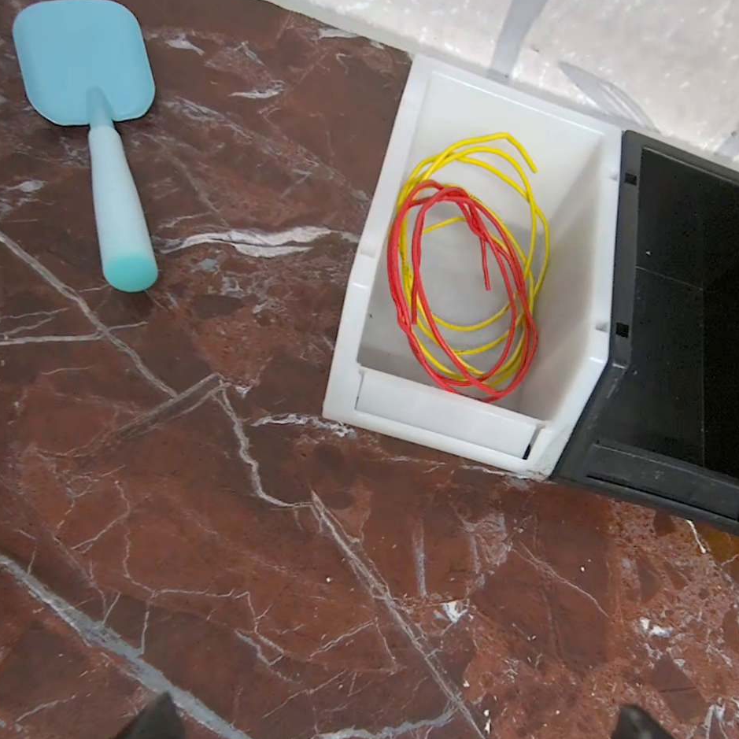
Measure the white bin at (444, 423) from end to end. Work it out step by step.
Actual span ≈ 18.6 cm
Edges: (440, 449), (541, 99)
Span in the image = √((541 − 440)² + (449 − 99)²) = 364 px
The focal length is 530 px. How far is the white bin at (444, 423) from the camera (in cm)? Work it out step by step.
Depth = focal length × actual span ÷ span in the image = 530 × 18.6 ÷ 364 = 27.1 cm
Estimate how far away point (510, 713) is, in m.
0.262
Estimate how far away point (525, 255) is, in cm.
33.9
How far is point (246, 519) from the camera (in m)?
0.268
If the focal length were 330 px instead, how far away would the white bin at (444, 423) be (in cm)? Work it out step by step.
Depth = focal length × actual span ÷ span in the image = 330 × 18.6 ÷ 364 = 16.9 cm
